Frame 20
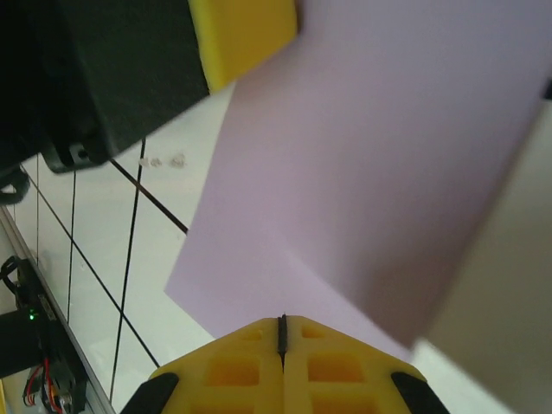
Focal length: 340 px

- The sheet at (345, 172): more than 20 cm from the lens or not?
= no
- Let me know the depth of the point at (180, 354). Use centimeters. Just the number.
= 19.1
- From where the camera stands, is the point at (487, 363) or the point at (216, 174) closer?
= point at (487, 363)
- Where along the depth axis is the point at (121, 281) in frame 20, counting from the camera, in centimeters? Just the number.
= 23.5
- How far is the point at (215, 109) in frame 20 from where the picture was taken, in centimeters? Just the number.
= 14.6
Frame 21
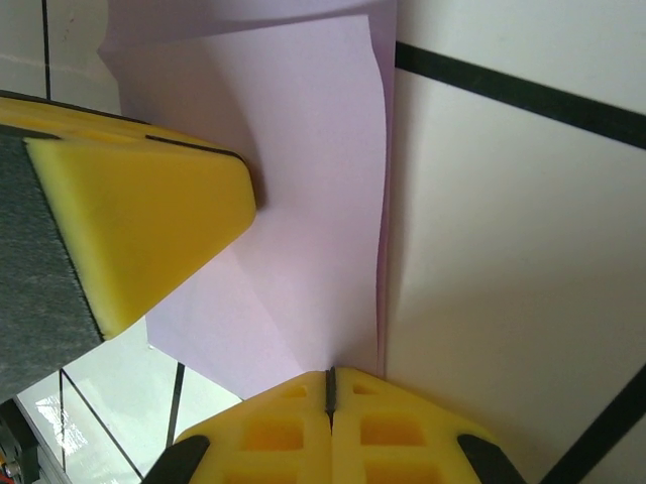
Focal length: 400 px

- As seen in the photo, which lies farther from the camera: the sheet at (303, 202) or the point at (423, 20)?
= sheet at (303, 202)
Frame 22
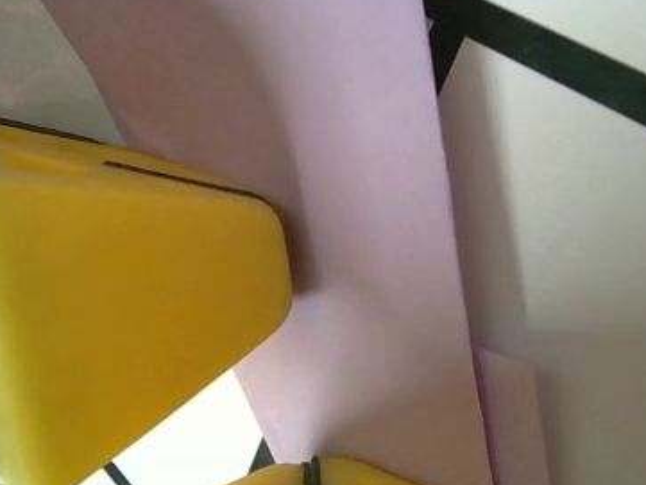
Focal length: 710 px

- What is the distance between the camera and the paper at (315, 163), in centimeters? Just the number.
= 8.7
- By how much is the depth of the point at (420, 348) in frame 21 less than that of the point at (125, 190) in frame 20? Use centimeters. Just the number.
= 13.4
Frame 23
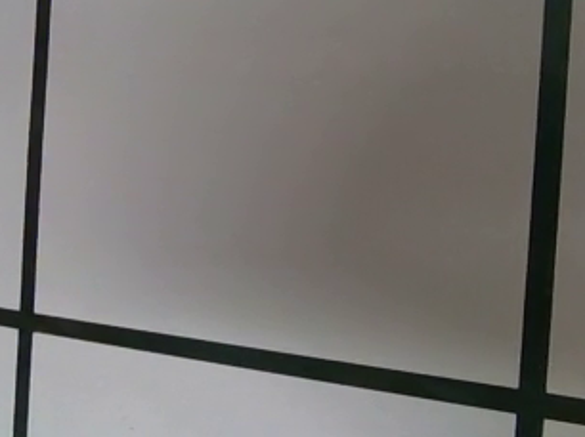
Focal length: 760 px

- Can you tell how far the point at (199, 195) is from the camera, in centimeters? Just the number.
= 14.2
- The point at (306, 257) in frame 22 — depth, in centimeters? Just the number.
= 9.1
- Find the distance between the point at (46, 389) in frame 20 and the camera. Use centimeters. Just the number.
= 35.2
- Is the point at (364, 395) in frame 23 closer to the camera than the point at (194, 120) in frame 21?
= no
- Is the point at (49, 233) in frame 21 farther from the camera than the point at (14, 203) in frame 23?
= no
